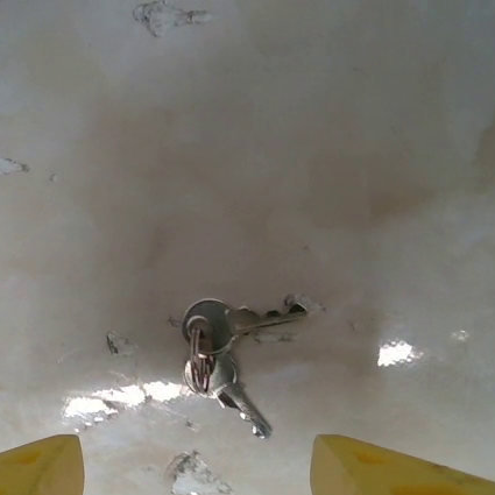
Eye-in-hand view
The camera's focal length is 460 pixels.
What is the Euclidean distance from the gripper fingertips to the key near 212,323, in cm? 3.4
